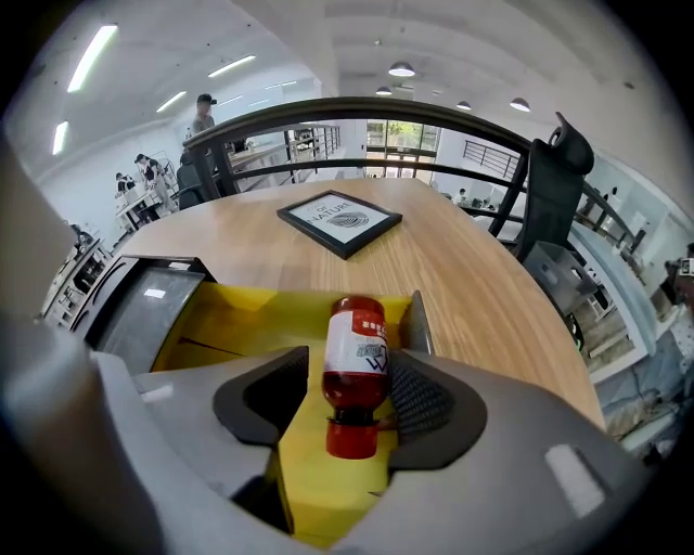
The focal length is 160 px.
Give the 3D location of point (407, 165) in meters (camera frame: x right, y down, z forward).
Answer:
(0.245, -0.438, 0.582)

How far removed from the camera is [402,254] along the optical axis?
228 millimetres

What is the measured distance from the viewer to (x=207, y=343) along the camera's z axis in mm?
136

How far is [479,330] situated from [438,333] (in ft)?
0.165

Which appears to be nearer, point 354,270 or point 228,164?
point 354,270

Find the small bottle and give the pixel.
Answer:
(357, 359)

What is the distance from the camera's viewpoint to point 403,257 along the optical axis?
0.730 feet

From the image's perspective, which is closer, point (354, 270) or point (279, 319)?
point (279, 319)

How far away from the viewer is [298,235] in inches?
10.63

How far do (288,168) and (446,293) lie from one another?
2.374 ft

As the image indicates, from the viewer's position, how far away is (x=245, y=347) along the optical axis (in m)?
0.138

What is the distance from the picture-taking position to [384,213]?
0.292 metres

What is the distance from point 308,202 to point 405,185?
285 mm

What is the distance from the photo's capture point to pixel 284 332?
0.151 metres

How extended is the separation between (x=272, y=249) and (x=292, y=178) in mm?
1935

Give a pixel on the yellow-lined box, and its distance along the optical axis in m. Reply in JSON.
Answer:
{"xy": [233, 315], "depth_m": 0.160}

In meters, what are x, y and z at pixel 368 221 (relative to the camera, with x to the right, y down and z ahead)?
(0.036, -0.087, 0.272)

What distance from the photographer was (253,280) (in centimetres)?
20.5

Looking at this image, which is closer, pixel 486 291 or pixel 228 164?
pixel 486 291
